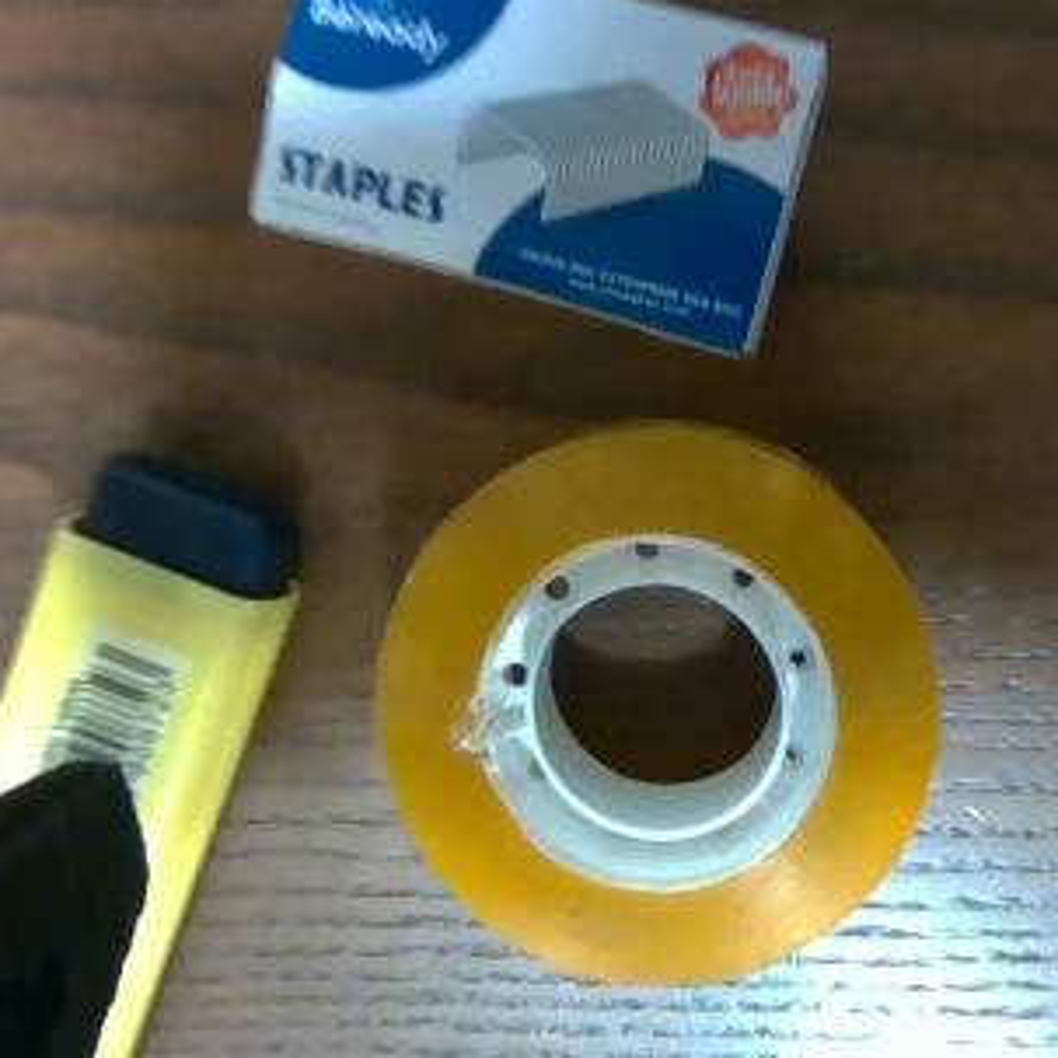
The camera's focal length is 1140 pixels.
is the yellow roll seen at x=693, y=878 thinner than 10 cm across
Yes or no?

Yes

